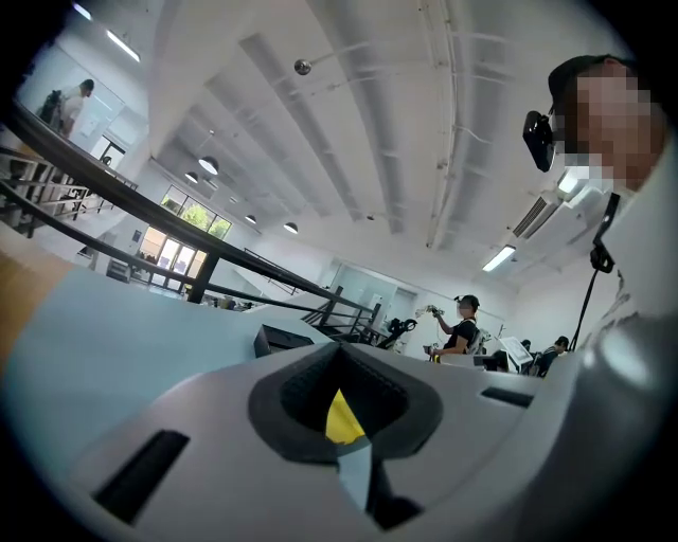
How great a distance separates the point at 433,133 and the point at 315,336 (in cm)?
318.9

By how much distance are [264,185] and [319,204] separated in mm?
2201

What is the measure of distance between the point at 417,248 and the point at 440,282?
1332 mm

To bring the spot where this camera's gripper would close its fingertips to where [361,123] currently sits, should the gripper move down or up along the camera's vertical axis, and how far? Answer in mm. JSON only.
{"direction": "up", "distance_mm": 2511}

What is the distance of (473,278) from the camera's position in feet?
13.870

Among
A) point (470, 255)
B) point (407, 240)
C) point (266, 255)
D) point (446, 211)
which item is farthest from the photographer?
point (266, 255)

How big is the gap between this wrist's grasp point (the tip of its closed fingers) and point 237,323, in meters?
0.680

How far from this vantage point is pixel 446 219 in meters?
3.247

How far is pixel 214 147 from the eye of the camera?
3561mm

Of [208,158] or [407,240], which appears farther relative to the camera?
[407,240]

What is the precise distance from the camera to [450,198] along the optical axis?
8.569 ft

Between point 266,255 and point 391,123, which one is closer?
point 391,123

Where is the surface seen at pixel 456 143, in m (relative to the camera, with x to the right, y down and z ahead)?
(1.689, -1.819, 1.665)

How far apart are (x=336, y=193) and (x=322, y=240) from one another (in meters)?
2.035

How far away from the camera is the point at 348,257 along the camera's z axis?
585.1 centimetres

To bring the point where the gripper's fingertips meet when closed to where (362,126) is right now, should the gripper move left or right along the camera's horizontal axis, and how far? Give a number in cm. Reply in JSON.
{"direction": "right", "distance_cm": 38.4}

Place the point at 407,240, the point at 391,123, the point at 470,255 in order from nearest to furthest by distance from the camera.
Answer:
the point at 391,123 < the point at 470,255 < the point at 407,240

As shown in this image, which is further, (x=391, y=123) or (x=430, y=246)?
(x=430, y=246)

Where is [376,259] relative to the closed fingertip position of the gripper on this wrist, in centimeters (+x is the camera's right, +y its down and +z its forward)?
(127.3, -33.8, 539.8)

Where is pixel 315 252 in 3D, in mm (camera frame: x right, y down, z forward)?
(-992, -621, 6313)

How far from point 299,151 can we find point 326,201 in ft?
6.842

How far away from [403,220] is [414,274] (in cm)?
179.0

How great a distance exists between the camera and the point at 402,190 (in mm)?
3506

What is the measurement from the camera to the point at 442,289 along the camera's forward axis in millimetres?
4557

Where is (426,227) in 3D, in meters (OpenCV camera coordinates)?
(2.544, -1.209, 4.310)

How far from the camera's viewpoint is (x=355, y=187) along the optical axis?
432.6cm

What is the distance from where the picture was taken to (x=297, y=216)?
686.7 centimetres
